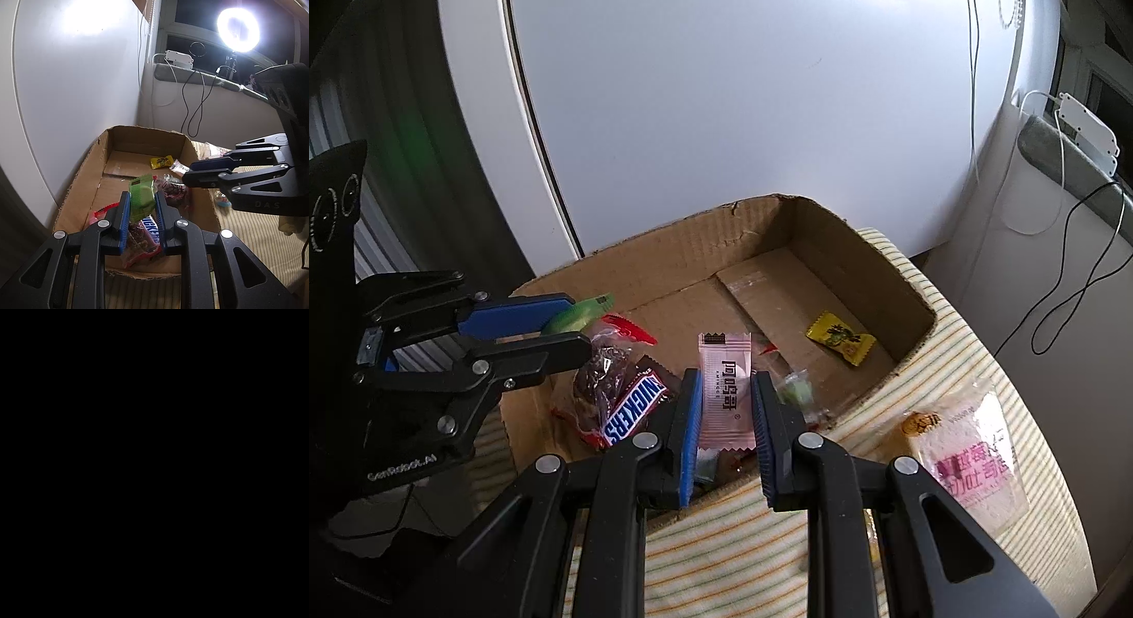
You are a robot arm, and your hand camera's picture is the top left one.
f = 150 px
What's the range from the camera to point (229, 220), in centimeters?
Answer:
21.2
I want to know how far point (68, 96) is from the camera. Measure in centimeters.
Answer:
14.3
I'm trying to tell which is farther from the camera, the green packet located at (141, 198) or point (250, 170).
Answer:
point (250, 170)
